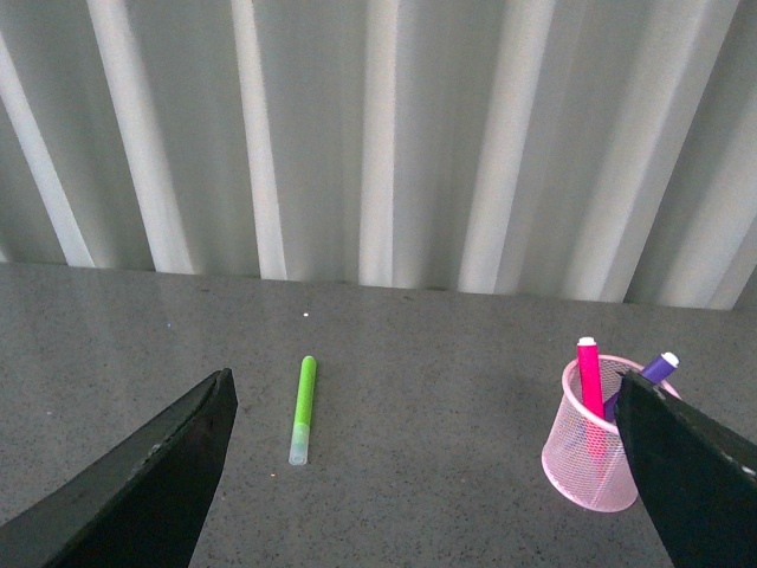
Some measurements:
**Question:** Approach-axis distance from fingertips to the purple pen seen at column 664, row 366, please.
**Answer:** It's 20.1 cm.

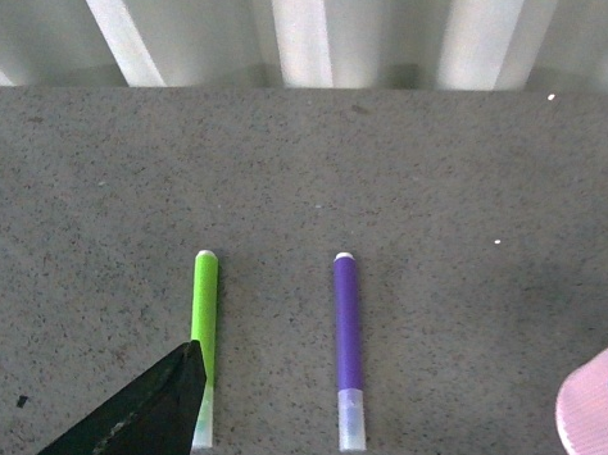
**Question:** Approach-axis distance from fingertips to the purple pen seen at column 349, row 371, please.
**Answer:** It's 16.5 cm.

